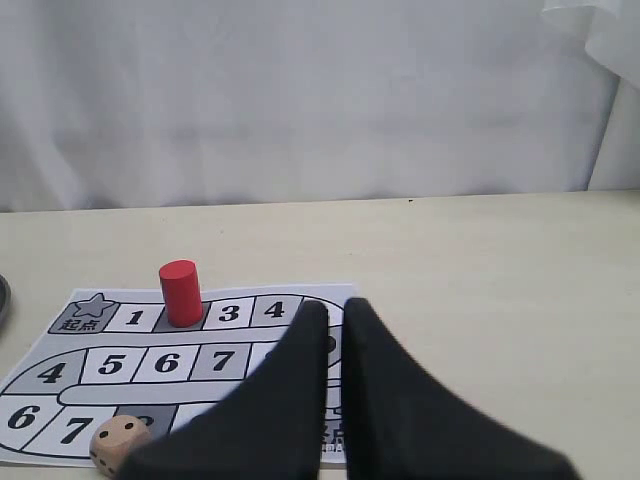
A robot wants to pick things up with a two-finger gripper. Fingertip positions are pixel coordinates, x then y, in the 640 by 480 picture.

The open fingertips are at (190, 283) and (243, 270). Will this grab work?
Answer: No

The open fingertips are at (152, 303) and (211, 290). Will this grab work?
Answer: Yes

